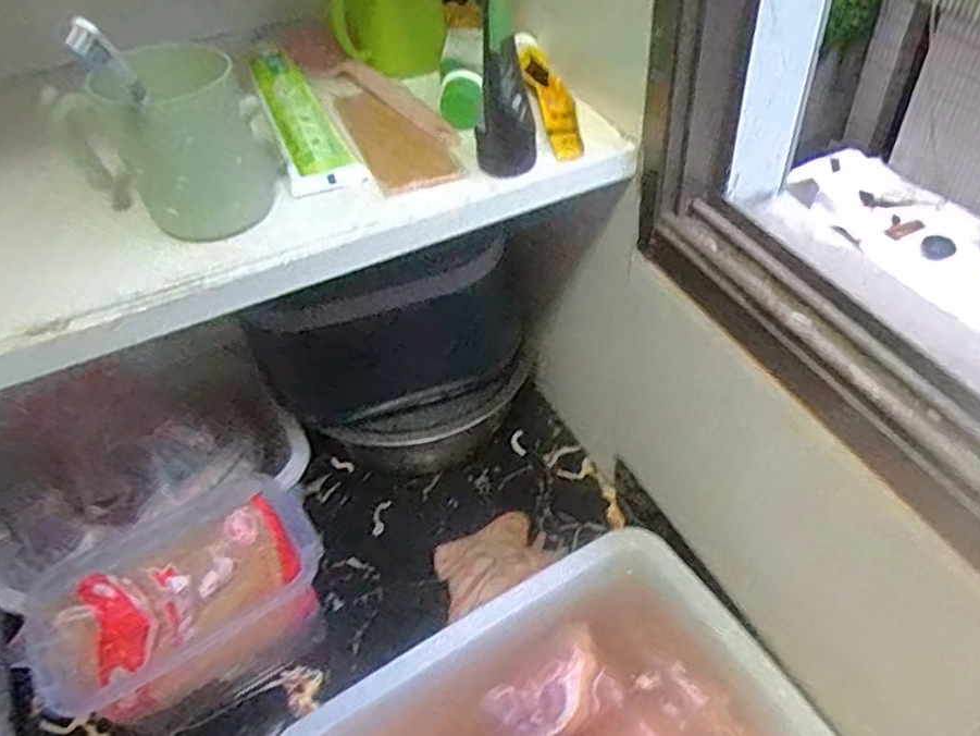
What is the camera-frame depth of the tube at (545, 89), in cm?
59.6
